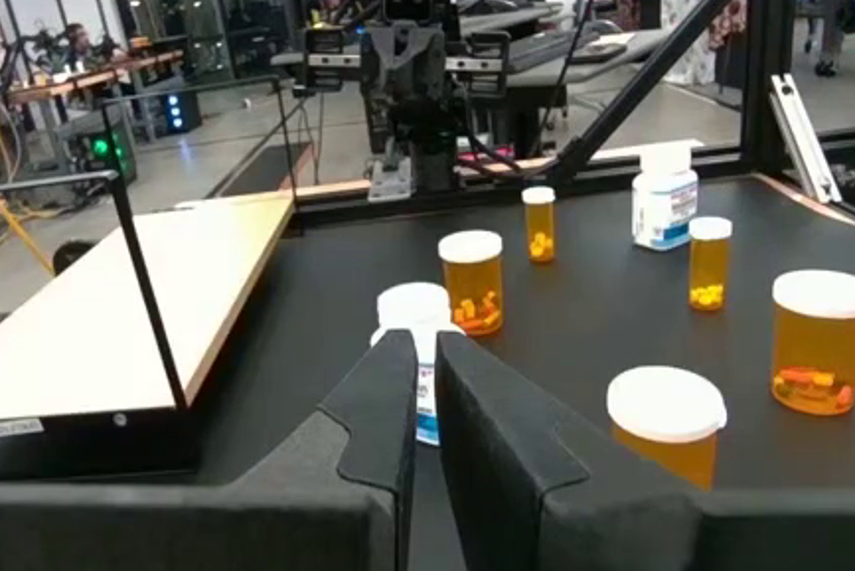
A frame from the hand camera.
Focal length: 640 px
From this photo, how wide is the white bottle at pixel <664, 186>?
1. 20 millimetres 2. 51 millimetres 3. 32 millimetres 4. 81 millimetres
Answer:
2
Report the longest visible dimension of the white bottle at pixel <664, 186>.
1. 165 millimetres 2. 87 millimetres
Answer:
2
Which has the larger depth value, the white cap at pixel <664, 404> or the white bottle at pixel <664, 186>?
1. the white bottle 2. the white cap
Answer:
1
